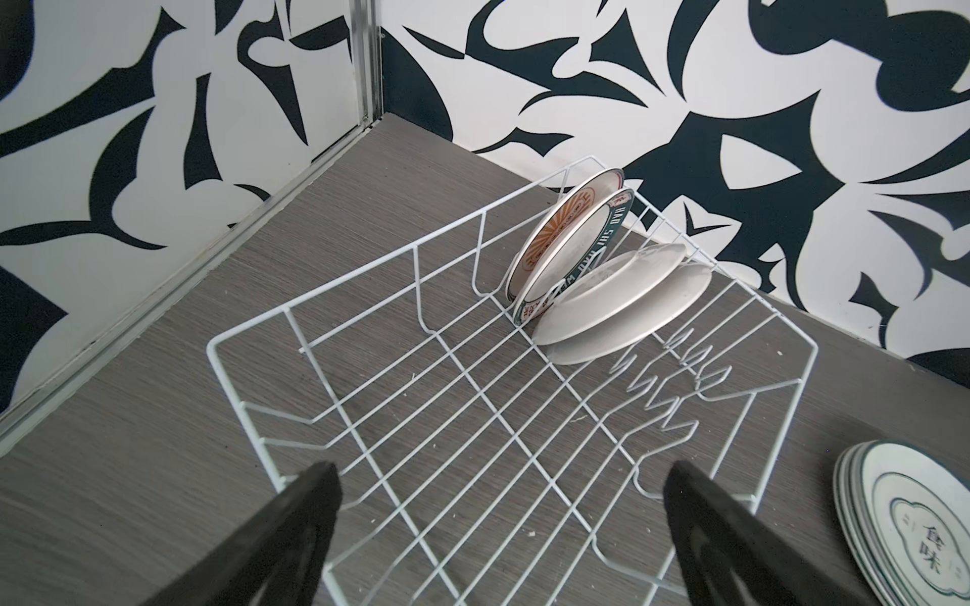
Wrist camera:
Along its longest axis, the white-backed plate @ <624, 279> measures 16 centimeters.
